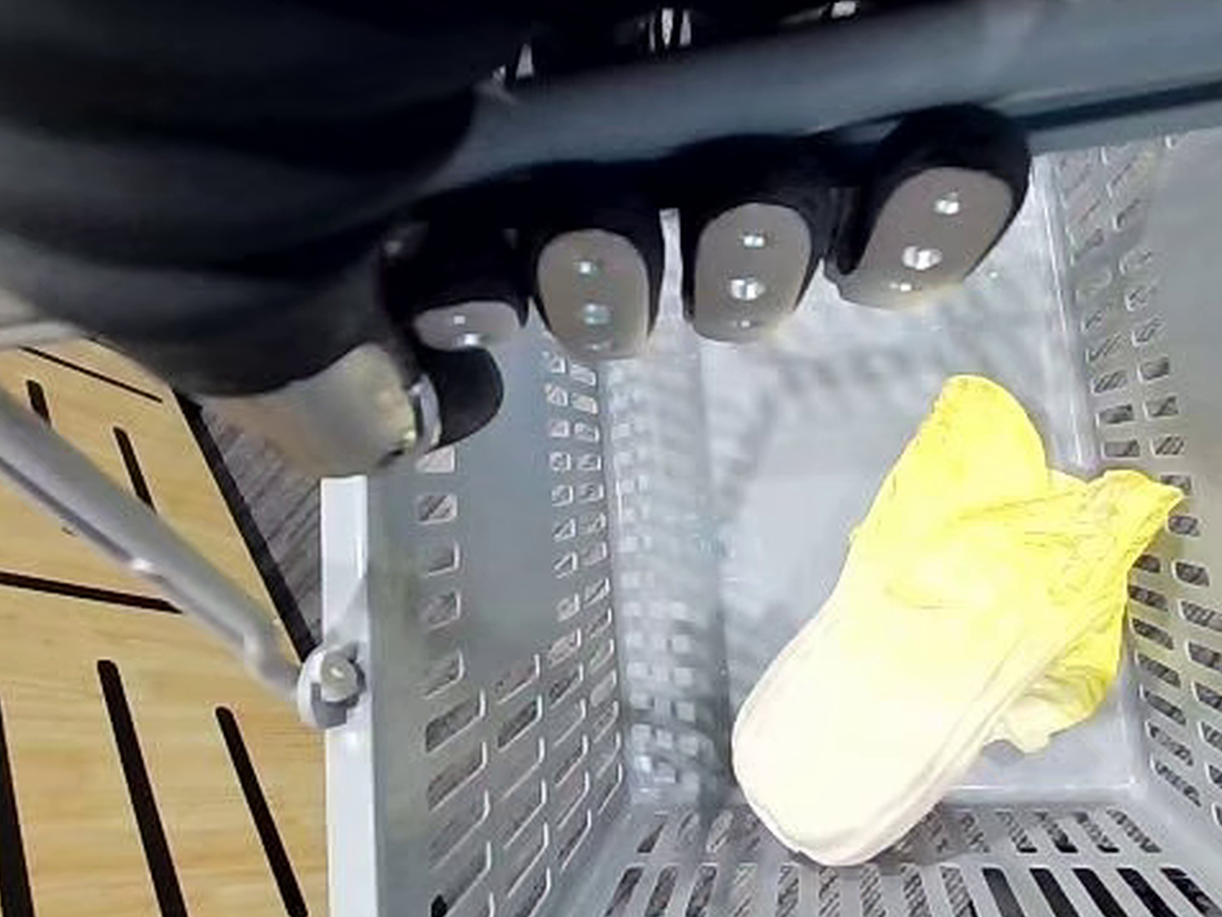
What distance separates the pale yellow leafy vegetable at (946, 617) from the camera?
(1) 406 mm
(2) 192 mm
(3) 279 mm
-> (3) 279 mm
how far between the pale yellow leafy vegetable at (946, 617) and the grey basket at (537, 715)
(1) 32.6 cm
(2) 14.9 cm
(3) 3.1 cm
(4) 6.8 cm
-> (2) 14.9 cm
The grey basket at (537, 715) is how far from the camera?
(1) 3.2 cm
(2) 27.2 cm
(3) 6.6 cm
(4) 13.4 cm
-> (2) 27.2 cm
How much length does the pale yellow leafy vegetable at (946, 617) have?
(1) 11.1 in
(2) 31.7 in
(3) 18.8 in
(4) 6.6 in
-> (4) 6.6 in
